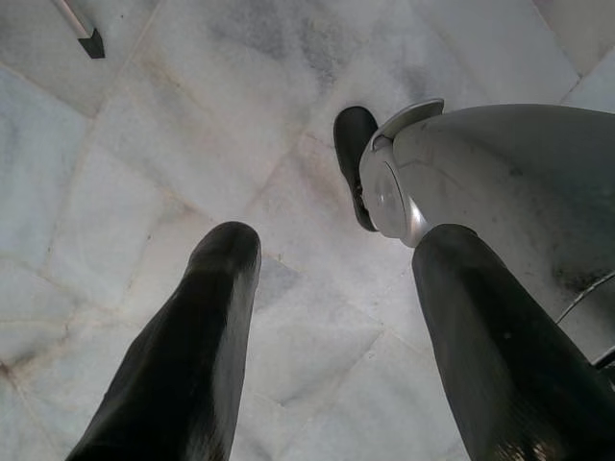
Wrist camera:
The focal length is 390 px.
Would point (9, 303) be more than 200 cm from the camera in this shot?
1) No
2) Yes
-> 1) No
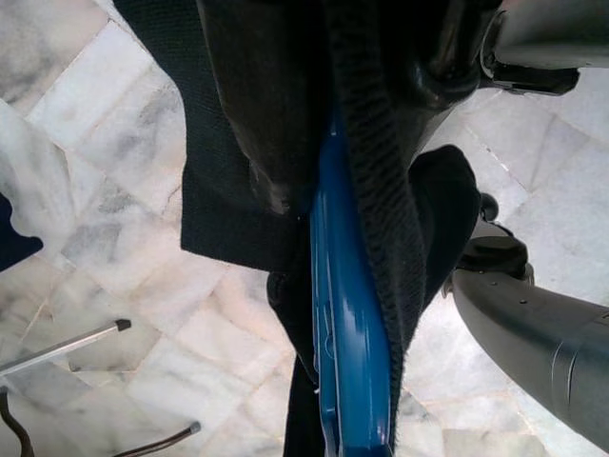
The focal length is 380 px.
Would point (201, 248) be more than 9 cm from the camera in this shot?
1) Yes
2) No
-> 1) Yes
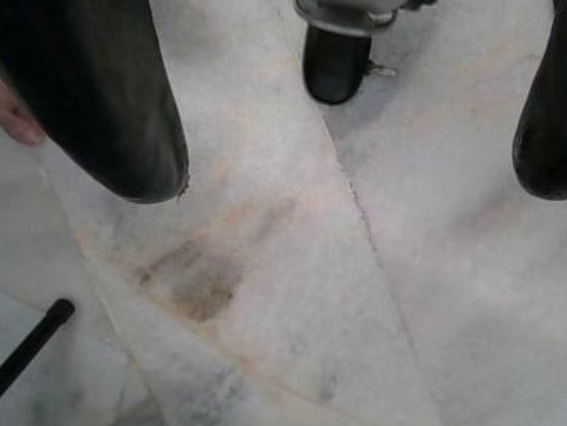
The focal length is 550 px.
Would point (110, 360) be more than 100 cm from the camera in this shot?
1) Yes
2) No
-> 2) No
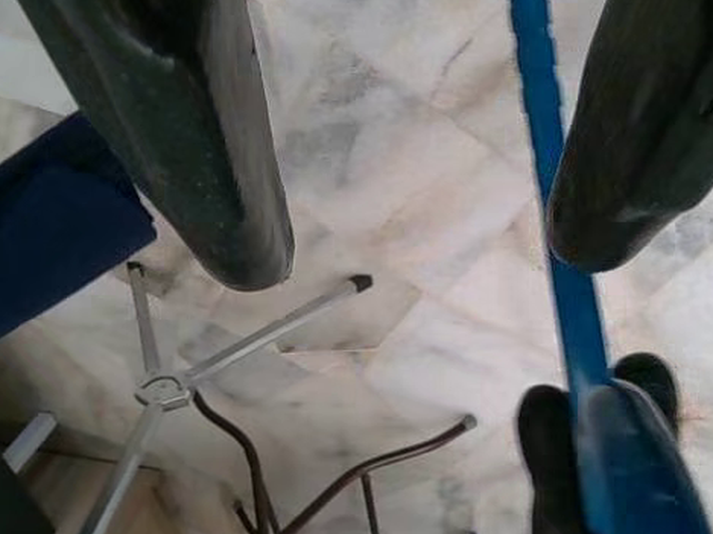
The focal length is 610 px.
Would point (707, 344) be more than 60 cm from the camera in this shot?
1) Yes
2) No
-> 1) Yes
